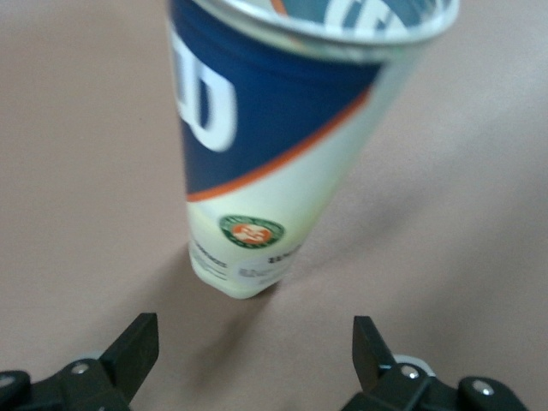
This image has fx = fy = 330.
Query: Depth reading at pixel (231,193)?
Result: 13.0 cm
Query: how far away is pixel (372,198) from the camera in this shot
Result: 31.4 cm
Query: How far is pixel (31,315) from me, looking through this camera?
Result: 21.5 cm
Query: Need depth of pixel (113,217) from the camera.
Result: 25.8 cm
